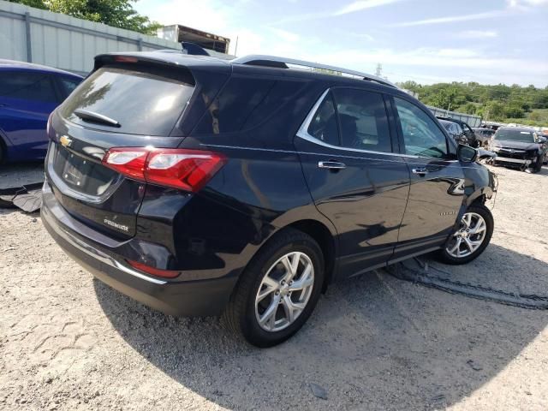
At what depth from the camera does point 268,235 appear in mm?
2551

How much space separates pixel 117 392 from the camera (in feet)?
7.76

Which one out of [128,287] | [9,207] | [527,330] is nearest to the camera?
[128,287]

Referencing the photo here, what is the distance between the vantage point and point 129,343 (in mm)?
2777

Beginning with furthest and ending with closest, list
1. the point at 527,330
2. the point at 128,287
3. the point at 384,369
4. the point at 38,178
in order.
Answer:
the point at 38,178
the point at 527,330
the point at 384,369
the point at 128,287

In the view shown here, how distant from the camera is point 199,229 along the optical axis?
7.45ft

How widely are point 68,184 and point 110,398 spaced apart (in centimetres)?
131

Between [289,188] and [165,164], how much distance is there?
777mm

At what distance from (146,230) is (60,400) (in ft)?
3.30

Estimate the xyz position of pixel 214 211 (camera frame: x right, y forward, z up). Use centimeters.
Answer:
(-32, 230, -3)

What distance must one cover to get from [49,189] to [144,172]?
3.92 feet

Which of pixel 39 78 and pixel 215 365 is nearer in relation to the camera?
pixel 215 365

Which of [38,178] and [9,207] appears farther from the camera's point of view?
[38,178]

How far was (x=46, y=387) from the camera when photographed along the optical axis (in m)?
2.34

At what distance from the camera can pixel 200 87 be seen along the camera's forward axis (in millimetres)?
2398

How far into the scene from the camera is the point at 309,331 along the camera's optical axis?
321cm

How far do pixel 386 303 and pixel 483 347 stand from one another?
822 mm

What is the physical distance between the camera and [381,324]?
344cm

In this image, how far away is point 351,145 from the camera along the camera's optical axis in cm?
316

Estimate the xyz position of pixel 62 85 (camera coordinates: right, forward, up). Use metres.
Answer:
(-3.35, 6.77, 1.90)

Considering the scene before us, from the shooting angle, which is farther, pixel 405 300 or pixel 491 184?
pixel 491 184

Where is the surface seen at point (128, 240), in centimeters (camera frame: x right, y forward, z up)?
(-80, 234, -19)

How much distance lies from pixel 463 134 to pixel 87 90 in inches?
730
